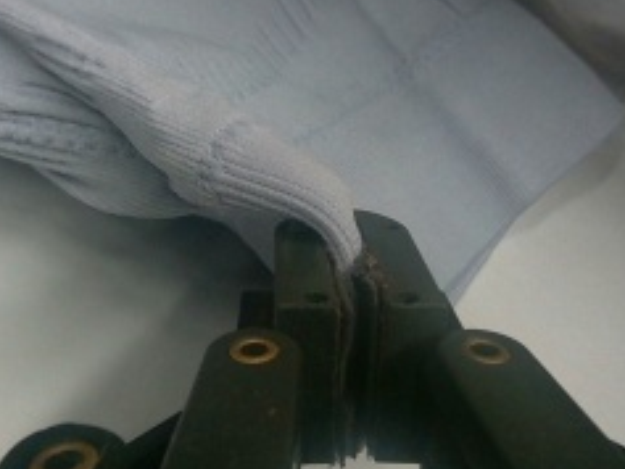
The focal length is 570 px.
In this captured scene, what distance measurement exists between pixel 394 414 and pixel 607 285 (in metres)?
0.122

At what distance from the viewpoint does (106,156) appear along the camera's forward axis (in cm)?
11.8

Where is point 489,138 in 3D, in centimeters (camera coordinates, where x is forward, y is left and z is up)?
(19.5, -5.9, 3.2)

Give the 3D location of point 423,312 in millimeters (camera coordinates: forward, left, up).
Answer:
(82, -16, -11)

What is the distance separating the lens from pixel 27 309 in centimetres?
13.5

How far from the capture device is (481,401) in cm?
6.5

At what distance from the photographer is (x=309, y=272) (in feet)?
0.292

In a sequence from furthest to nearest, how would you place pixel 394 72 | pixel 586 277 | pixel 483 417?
pixel 394 72 → pixel 586 277 → pixel 483 417

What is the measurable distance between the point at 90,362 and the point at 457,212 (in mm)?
113

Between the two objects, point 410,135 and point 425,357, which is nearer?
point 425,357

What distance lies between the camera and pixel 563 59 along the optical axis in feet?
0.734

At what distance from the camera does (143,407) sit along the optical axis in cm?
13.0

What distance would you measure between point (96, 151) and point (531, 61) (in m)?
0.169

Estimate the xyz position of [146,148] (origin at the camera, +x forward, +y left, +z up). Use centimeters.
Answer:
(10.1, 3.0, 1.5)

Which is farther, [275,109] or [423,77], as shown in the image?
[423,77]

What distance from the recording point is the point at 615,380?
160mm

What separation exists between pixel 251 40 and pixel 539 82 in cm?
10.6

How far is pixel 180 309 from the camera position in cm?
14.4

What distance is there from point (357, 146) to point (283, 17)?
54 mm

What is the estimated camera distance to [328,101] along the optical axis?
0.187 m

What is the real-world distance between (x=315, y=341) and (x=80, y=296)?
0.083 m

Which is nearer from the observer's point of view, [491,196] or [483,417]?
[483,417]

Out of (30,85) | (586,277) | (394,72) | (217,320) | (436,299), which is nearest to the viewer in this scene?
(436,299)
